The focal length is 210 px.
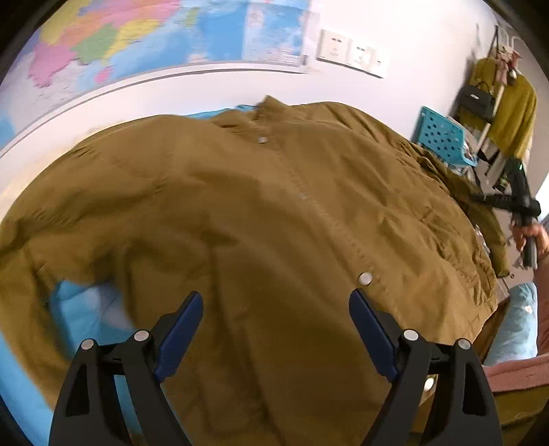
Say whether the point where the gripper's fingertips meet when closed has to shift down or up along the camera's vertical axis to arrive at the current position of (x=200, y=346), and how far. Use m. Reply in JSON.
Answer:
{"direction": "down", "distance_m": 0.051}

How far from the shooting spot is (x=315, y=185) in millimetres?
271

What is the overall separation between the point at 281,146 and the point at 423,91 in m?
0.749

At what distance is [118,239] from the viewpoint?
0.160 metres

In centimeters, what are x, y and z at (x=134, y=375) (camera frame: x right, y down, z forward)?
(-4.7, 4.6, 4.7)

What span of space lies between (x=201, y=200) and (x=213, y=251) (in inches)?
2.38

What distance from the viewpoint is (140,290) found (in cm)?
15.4

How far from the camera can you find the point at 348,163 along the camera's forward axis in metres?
0.292

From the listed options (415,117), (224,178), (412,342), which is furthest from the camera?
(415,117)

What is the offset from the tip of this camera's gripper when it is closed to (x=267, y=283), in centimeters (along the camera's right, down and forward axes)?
(-0.6, 0.5, 4.4)

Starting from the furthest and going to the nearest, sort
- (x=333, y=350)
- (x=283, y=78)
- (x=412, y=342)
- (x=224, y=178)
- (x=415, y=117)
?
(x=415, y=117)
(x=283, y=78)
(x=224, y=178)
(x=333, y=350)
(x=412, y=342)

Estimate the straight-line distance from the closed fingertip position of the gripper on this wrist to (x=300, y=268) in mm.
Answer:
61

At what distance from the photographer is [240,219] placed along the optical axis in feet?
0.684

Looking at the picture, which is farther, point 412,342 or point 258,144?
point 258,144

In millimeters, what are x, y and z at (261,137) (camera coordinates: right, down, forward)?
(-22, -157, 311)

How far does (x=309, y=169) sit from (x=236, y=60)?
27.5cm

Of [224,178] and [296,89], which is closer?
[224,178]

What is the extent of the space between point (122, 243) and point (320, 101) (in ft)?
1.717

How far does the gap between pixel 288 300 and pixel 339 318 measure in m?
0.046

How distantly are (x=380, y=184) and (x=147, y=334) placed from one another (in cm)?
31.5

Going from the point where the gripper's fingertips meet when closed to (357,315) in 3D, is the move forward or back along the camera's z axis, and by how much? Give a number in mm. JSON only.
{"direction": "back", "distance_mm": 34}

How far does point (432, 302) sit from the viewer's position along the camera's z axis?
180mm

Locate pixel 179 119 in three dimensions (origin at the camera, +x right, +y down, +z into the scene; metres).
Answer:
(-0.131, -0.160, 0.238)

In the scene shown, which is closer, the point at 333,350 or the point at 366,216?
the point at 333,350

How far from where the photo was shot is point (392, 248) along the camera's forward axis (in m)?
0.222

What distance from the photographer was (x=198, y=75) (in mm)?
295

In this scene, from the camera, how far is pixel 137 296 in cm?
15.1
